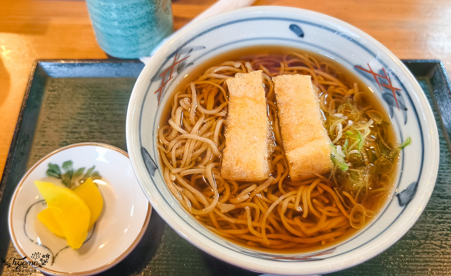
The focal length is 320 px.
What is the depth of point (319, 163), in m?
0.189
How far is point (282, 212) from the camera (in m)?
0.188
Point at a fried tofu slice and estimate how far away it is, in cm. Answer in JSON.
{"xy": [246, 130], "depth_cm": 19.7}
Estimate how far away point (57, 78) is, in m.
0.257
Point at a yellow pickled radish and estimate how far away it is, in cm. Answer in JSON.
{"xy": [66, 211], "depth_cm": 19.4}
